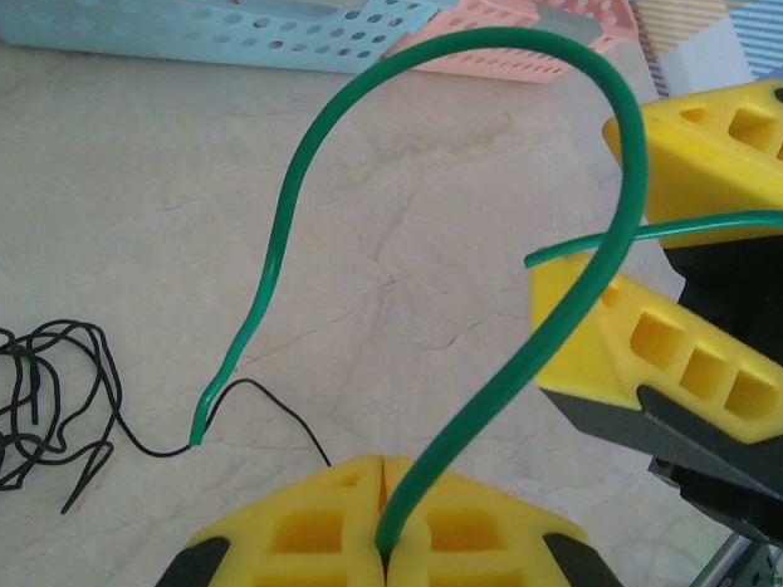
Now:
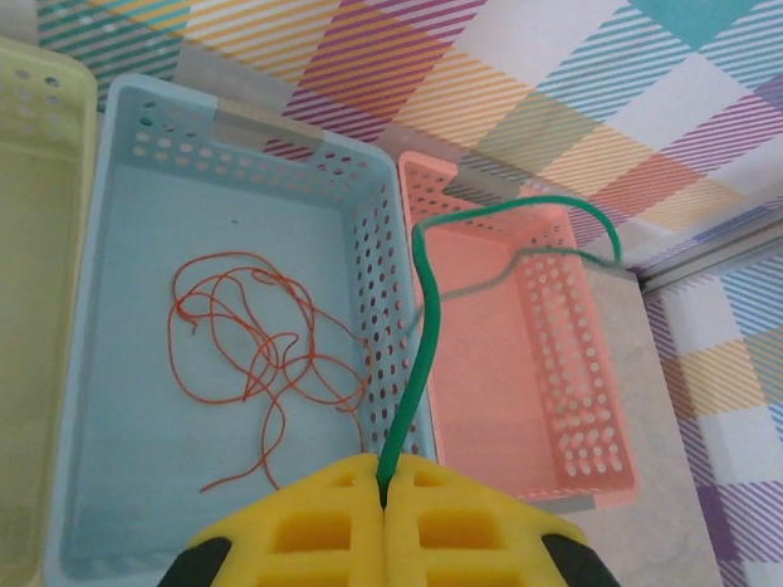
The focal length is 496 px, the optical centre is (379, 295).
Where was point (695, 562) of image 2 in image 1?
hidden
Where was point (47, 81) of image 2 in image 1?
out of view
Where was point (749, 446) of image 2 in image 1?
[710, 66]
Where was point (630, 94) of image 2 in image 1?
out of view
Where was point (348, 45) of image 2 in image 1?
out of view
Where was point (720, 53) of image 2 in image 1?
out of view
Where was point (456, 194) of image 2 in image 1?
out of view
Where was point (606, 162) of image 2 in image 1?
out of view
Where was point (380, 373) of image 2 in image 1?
out of view
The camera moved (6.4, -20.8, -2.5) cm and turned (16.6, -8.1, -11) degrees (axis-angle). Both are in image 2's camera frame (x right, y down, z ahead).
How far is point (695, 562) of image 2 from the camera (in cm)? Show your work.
In image 1: hidden, so can't triangulate
Depth ≈ 53.8 cm
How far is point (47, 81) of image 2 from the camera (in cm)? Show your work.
In image 1: out of view, so can't triangulate
Depth ≈ 29.5 cm
